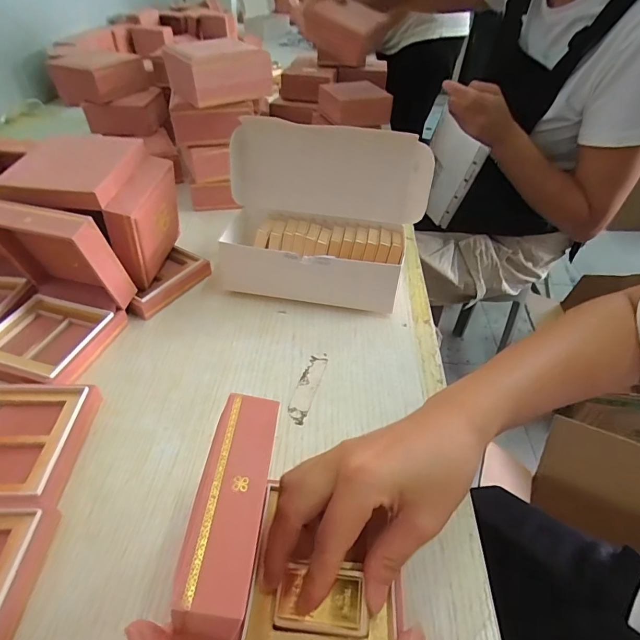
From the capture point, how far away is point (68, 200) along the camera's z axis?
12.97 inches

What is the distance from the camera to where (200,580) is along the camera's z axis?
143 millimetres

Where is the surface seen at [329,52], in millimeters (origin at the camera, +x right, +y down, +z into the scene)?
(15, -422, 647)

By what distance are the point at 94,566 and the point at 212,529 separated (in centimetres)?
13.9

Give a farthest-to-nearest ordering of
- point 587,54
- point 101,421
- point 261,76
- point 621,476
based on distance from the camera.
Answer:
point 621,476
point 587,54
point 261,76
point 101,421

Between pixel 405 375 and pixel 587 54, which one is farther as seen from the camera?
pixel 587 54

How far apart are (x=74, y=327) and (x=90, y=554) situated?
0.20 m

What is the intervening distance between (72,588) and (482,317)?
4.405 feet

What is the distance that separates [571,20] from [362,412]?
617mm

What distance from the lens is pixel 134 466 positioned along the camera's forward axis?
28.3 cm

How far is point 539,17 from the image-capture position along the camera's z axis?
603 millimetres

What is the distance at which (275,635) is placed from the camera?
0.20 metres

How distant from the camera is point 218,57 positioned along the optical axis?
41.8cm

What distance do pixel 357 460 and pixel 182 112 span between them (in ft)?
1.35

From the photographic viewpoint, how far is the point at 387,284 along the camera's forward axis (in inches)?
14.56

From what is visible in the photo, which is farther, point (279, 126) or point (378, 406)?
point (279, 126)

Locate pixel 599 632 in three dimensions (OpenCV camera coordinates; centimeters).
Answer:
(21.0, 23.5, 30.9)

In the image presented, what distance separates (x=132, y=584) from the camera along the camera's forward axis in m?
0.23

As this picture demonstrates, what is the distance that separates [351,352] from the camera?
14.32 inches

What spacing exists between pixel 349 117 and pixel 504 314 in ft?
3.21

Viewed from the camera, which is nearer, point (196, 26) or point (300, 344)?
point (300, 344)

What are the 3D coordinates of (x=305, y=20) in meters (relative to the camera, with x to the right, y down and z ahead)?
(-0.021, -0.433, 0.594)

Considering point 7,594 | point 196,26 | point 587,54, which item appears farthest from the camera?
point 196,26
